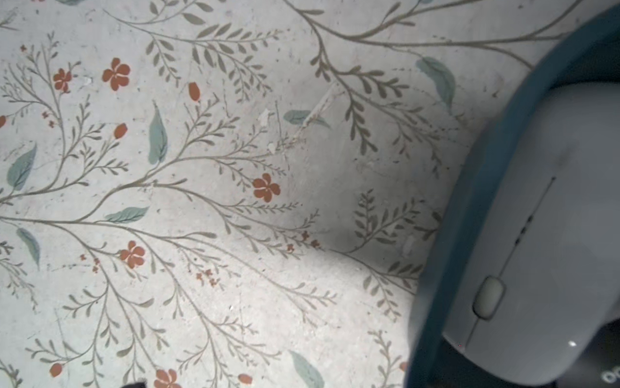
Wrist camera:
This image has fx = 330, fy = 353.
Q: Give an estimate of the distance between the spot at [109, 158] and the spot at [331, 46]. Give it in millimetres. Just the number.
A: 135
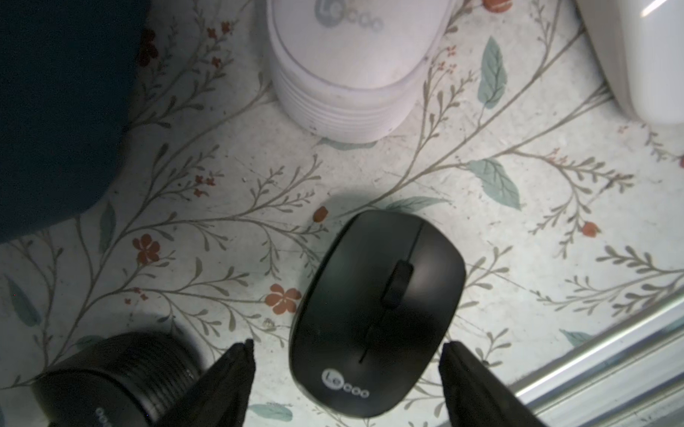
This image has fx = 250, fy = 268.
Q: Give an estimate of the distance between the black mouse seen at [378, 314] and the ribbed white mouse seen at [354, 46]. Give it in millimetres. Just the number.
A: 84
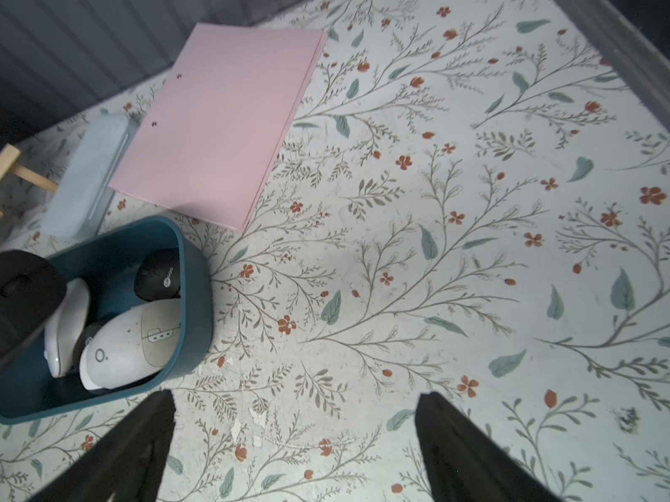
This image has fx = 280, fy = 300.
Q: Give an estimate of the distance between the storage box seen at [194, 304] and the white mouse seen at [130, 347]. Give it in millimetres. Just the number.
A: 66
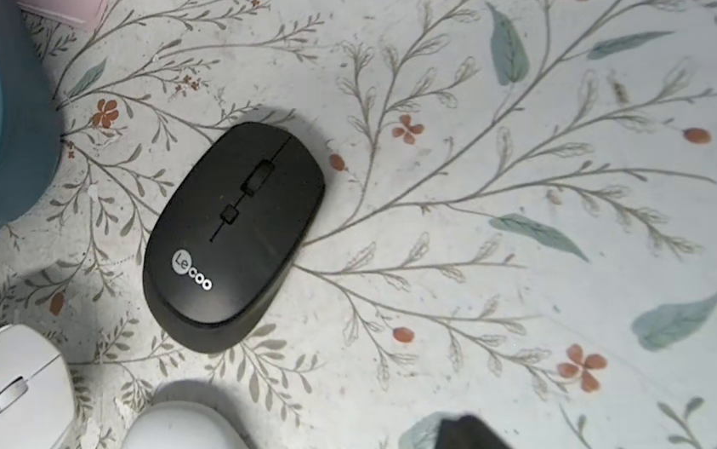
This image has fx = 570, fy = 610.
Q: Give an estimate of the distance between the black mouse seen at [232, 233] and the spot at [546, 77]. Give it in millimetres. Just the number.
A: 143
